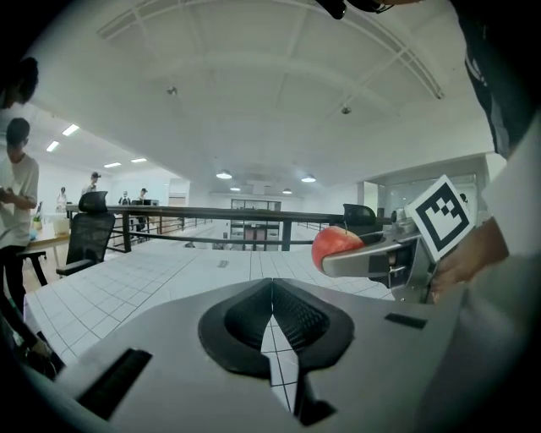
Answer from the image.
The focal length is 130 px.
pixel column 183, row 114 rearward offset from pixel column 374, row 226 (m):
1.49
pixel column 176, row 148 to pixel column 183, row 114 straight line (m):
0.99
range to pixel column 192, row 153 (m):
3.77
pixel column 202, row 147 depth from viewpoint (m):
4.02
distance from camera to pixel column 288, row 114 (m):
2.73
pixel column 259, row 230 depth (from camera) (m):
7.61
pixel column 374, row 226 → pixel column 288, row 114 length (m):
3.24
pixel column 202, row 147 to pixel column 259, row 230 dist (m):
5.26
